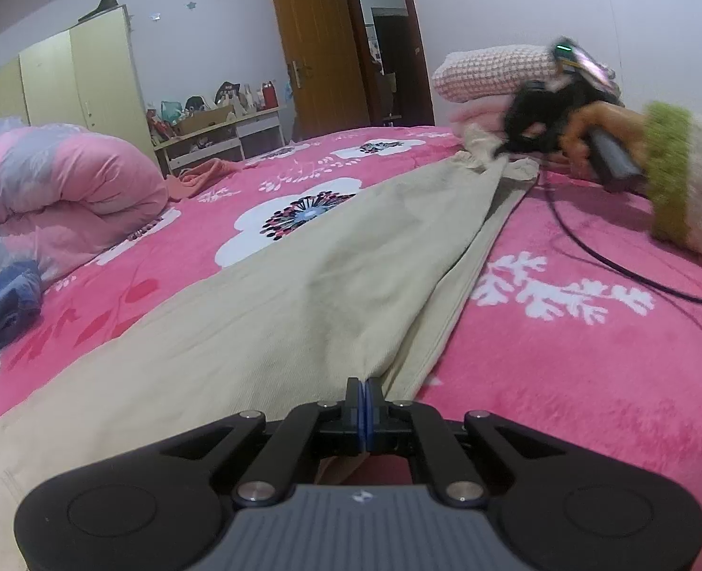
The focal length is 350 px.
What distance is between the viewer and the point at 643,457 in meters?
0.094

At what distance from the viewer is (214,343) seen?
221 millimetres

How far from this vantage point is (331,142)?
1.064 metres

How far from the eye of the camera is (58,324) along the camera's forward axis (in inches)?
13.93

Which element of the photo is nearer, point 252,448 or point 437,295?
point 252,448

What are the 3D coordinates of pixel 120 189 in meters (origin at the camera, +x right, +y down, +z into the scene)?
(-0.459, -0.196, 0.575)

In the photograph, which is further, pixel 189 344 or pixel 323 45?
pixel 323 45

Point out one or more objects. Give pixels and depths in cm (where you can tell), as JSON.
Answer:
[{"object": "trousers", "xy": [282, 284]}, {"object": "pink bed", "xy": [571, 360], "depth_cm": 15.2}]

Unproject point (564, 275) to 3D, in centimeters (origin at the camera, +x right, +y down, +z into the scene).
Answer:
(14.9, -0.9, 21.5)

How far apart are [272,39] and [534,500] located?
2.826 meters

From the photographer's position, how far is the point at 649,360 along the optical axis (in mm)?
133

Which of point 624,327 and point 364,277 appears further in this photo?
point 364,277

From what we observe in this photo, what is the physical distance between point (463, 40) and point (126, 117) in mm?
1975

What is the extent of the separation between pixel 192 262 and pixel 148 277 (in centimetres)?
6.6

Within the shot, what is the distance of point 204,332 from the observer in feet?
0.780

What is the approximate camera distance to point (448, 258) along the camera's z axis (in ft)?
0.825

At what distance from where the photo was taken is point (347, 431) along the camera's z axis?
9.5cm

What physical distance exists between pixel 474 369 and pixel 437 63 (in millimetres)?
2182
